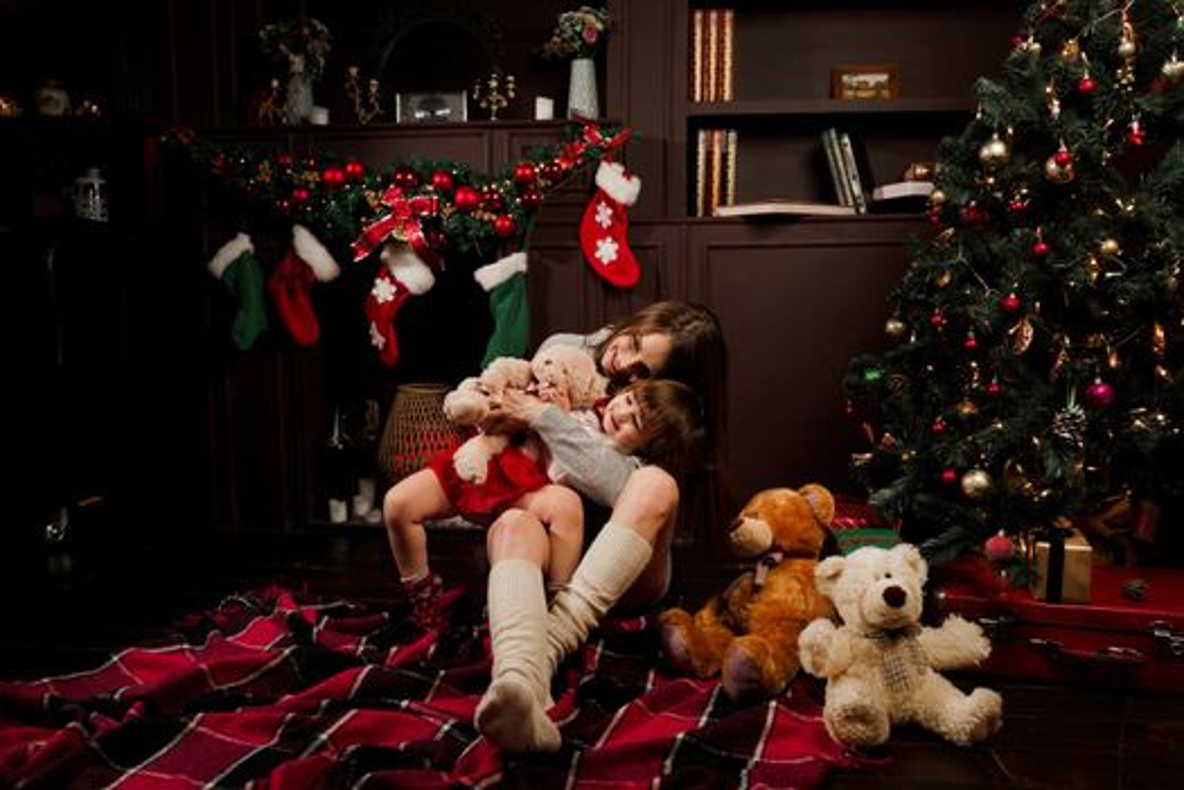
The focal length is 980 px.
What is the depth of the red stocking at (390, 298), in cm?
315.6
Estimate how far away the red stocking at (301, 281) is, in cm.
327.9
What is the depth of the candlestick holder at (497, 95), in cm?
355.9
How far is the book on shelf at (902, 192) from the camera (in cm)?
315.1
